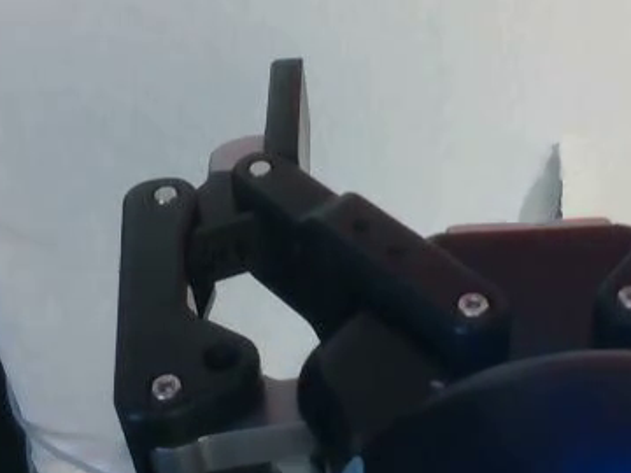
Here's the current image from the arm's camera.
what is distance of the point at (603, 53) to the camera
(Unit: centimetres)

~55.1 cm.

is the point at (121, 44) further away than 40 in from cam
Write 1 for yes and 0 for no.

0

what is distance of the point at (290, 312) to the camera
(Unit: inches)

~28.2 in.

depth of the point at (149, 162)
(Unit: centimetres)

~63.5 cm.

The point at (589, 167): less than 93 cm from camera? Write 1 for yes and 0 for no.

1

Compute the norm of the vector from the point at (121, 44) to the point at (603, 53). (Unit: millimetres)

~256 mm.

